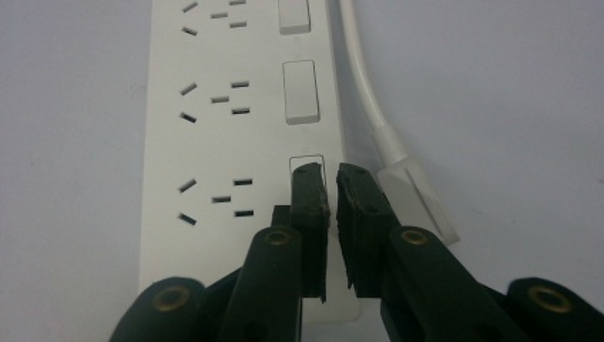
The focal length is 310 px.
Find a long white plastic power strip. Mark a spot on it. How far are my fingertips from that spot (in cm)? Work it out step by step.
Where the fingertips would meet: at (325, 188), depth: about 11.2 cm
Long white plastic power strip: at (244, 110), depth: about 13.3 cm
Ahead = object depth - fingertip depth = 13.3 - 11.2 = 2.1 cm
Right of the fingertips: about -3.3 cm
Down from the fingertips: about -3.2 cm
Distance = sqrt(ahead^2 + right^2 + down^2) = sqrt(2.1^2 + (-3.3)^2 + (-3.2)^2) = 5.1 cm
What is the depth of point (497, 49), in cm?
15.7
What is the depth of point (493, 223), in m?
0.138
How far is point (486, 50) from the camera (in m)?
0.157
